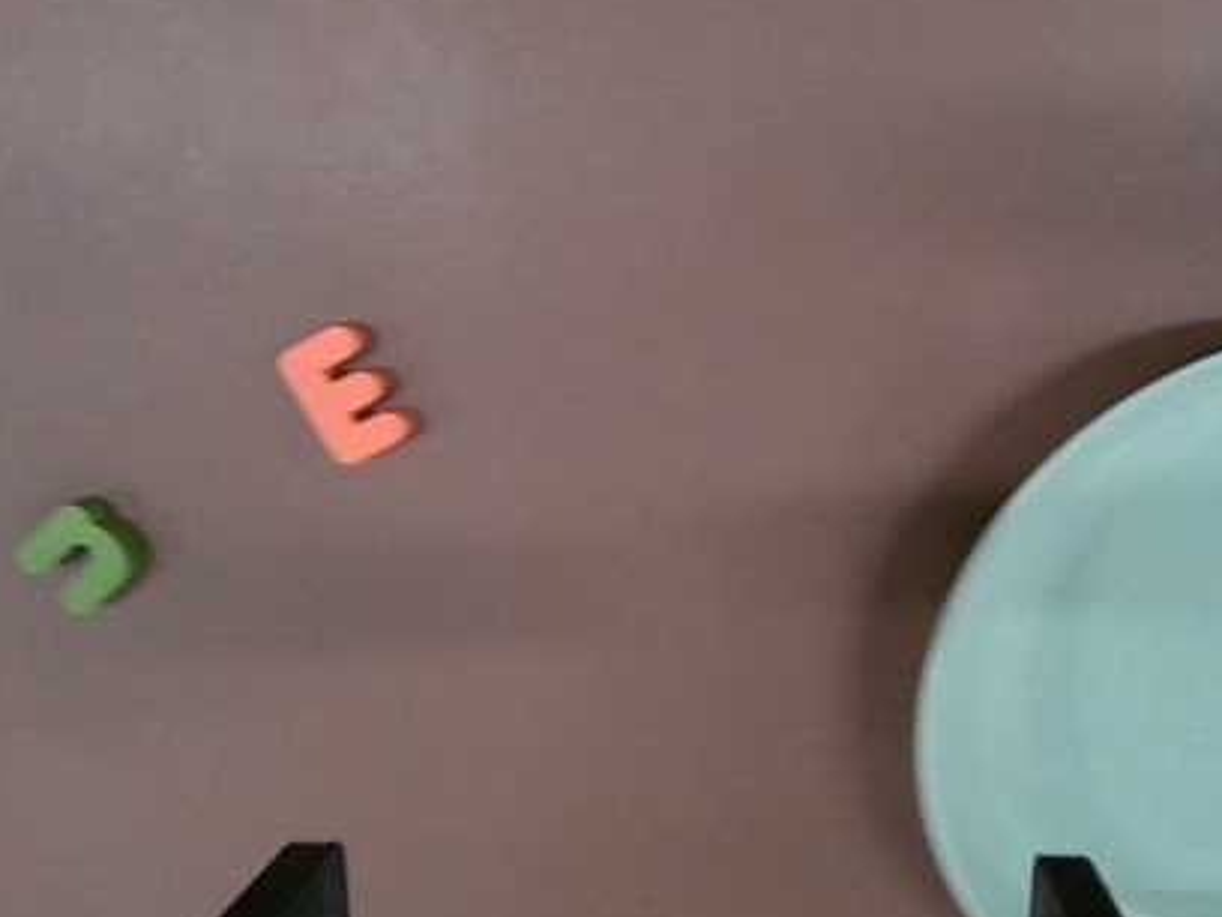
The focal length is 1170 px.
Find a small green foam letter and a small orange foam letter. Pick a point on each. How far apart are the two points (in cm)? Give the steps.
Small green foam letter: pixel (85, 525), depth ≈ 29.0 cm
Small orange foam letter: pixel (339, 397), depth ≈ 28.0 cm
Offset in the image plane ≈ 7.5 cm
Depth offset = 29.0 - 28.0 = 1.0 cm
Total distance = sqrt(offset in the image plane^2 + depth offset^2) = sqrt(7.5^2 + 1.0^2) = 7.6 cm
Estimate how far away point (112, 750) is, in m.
0.316
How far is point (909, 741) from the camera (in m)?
0.313
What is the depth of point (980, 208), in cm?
27.4
